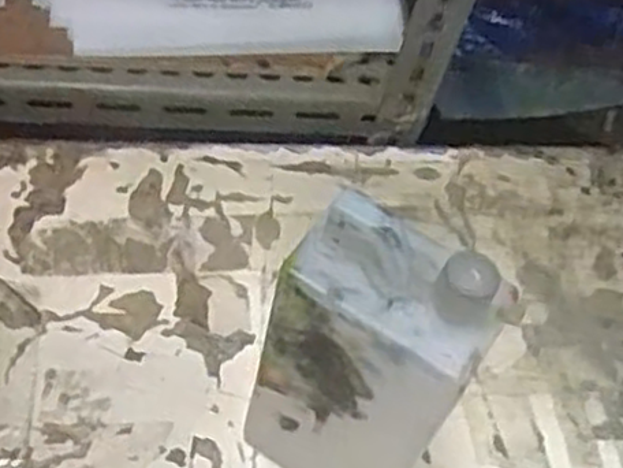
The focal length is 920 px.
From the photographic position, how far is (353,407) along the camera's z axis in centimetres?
46.0

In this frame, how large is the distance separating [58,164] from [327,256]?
0.31 metres

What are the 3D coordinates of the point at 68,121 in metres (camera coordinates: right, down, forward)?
(-0.181, -0.084, 0.673)

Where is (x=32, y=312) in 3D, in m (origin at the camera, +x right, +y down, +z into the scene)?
(-0.178, 0.050, 0.577)

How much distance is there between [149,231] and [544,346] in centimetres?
27.4

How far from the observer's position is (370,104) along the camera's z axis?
69.1 cm

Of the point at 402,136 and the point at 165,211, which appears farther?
the point at 402,136

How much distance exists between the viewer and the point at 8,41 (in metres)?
0.64

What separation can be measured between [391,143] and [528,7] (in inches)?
13.24

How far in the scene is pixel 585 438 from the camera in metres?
0.59

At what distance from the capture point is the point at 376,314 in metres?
0.40

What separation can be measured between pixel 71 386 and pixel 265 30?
11.79 inches

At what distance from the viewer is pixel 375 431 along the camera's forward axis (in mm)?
466

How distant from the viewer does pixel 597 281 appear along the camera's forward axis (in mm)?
661

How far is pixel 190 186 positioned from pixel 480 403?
0.24 metres

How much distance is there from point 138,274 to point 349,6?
26.4 cm

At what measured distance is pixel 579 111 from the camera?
987 mm

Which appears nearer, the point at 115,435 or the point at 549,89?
the point at 115,435

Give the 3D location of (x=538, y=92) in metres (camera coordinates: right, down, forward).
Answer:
(0.236, -0.148, 0.980)

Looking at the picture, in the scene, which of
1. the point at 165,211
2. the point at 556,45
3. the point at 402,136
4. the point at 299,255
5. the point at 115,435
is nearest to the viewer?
the point at 299,255

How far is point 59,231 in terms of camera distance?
61.3 cm

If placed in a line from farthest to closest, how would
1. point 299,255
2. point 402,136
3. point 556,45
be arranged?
point 556,45, point 402,136, point 299,255

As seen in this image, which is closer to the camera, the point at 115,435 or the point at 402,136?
the point at 115,435
